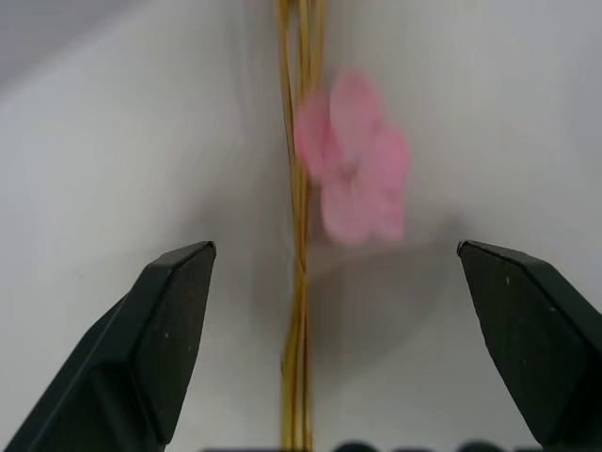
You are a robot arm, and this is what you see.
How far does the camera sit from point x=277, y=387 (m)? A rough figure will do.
0.11 m
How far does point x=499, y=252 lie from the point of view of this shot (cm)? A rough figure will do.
9 cm
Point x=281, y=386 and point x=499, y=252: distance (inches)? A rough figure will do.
3 in
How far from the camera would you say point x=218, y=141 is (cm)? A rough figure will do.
11 cm
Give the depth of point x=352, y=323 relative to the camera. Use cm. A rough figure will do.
11 cm
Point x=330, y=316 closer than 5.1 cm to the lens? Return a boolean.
false
